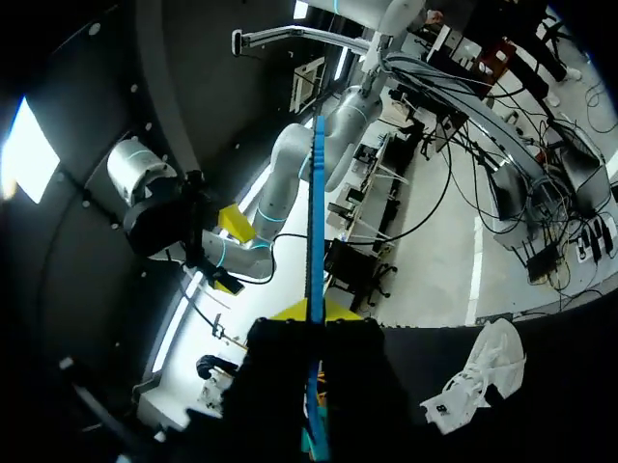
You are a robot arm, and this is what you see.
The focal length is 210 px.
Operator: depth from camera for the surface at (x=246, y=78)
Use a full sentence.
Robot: From the lens, the surface at (x=246, y=78) is about 260.2 cm away.
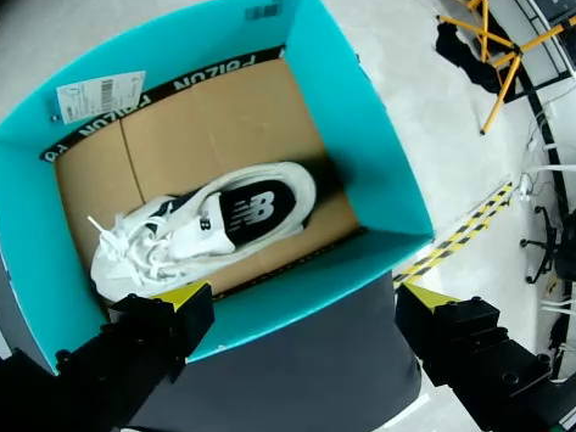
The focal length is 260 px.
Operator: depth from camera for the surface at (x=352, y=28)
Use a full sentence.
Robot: From the lens, the surface at (x=352, y=28) is about 118.1 cm away.
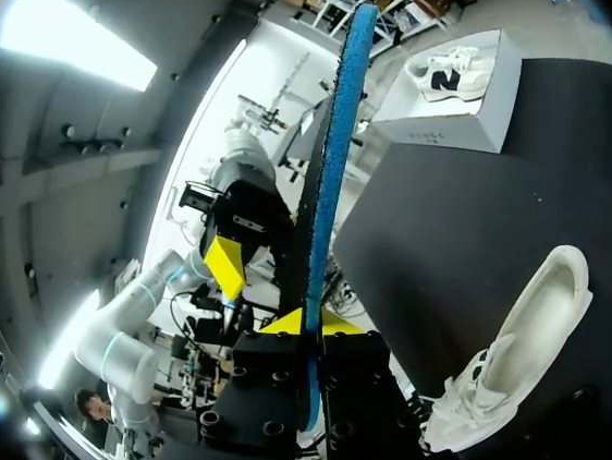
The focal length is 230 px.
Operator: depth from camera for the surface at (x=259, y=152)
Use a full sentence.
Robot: From the lens, the surface at (x=259, y=152) is about 30.7 cm away.
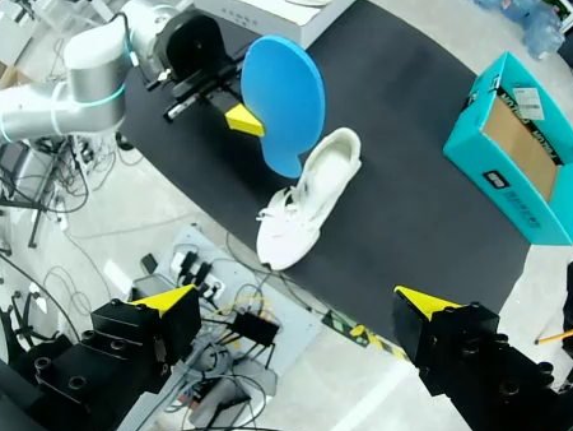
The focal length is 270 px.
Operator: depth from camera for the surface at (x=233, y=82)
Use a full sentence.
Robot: From the lens, the surface at (x=233, y=82) is about 27.6 cm away.
